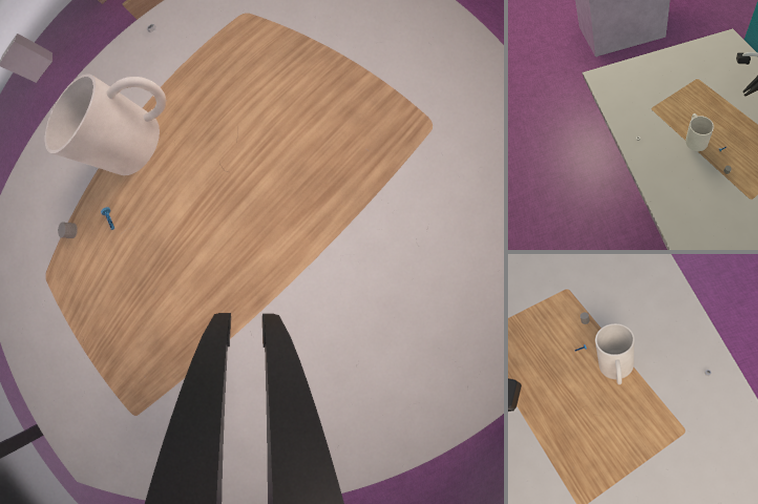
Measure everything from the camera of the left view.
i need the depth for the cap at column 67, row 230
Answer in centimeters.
approximately 26.7 cm
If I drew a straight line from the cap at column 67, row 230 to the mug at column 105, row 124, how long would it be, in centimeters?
approximately 17.1 cm
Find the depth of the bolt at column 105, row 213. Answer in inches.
approximately 10.1 in
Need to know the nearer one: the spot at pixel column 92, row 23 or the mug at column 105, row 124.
the mug at column 105, row 124
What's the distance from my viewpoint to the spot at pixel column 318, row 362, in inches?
approximately 8.0 in
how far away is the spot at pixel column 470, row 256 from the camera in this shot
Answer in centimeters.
approximately 16.4 cm
